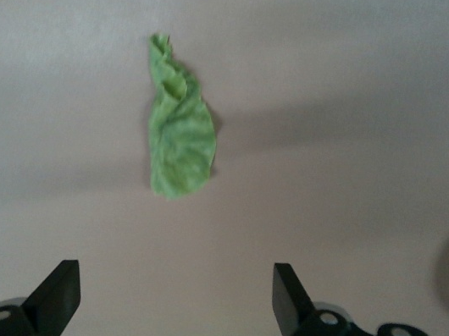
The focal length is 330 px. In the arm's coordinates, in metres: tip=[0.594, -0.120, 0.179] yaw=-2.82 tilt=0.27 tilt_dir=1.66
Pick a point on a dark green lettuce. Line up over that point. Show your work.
Dark green lettuce: pixel (178, 136)
Going straight down, the gripper lands at: (197, 158)
Offset right in the picture ≈ -0.019 m
Offset up in the picture ≈ 0.022 m
Picture right, in the arm's axes = (cos(yaw), sin(yaw)) = (cos(-2.82), sin(-2.82)) = (-0.949, -0.316)
Picture up, in the arm's axes = (-sin(yaw), cos(yaw)) = (0.316, -0.949)
Move = offset right * picture right + offset up * picture up = -0.019 * (-0.949, -0.316) + 0.022 * (0.316, -0.949) = (0.025, -0.015) m
Target = tip + move = (0.594, -0.120) + (0.025, -0.015) = (0.619, -0.135) m
Distance to move = sqrt(0.025^2 + (-0.015)^2) = 0.029 m
Lined up before the move (within 0.02 m)? 0.029 >= 0.02, so no
